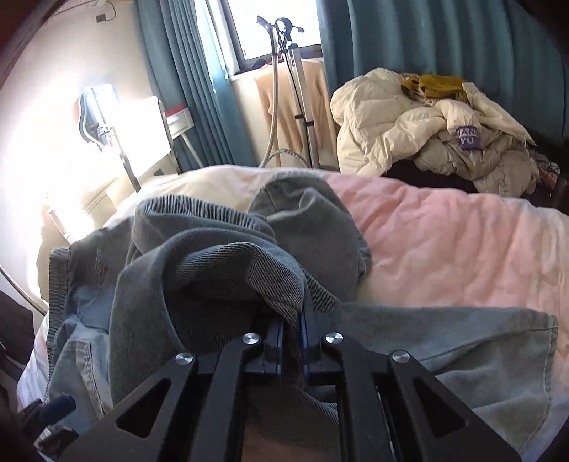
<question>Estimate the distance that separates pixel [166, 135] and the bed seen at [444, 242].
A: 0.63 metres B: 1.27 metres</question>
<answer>B</answer>
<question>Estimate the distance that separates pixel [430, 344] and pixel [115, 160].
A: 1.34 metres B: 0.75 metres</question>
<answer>A</answer>
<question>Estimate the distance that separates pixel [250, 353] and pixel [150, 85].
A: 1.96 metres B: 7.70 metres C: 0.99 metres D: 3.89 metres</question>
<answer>A</answer>
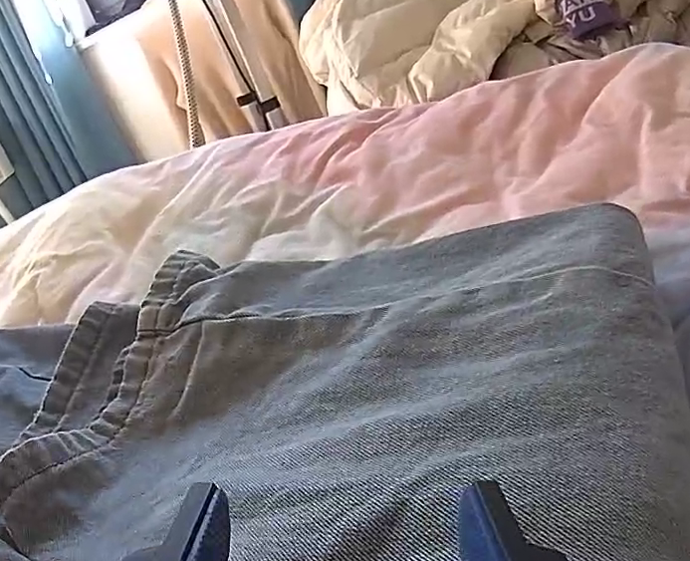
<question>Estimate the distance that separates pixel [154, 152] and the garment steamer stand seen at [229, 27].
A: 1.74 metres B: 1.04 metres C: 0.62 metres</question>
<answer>C</answer>
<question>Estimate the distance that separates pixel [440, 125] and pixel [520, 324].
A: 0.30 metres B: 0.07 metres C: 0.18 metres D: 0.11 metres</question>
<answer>A</answer>
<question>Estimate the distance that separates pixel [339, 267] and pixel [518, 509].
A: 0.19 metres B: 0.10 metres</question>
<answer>A</answer>
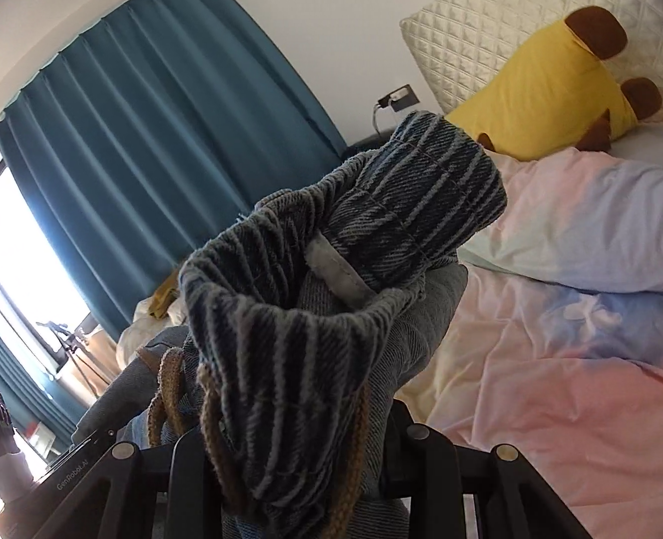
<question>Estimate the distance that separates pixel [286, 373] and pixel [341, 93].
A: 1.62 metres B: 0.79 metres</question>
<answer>A</answer>
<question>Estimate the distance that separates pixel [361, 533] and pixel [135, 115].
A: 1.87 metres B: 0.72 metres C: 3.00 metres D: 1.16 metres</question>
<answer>A</answer>
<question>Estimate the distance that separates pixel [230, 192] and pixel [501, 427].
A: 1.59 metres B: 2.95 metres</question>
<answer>A</answer>
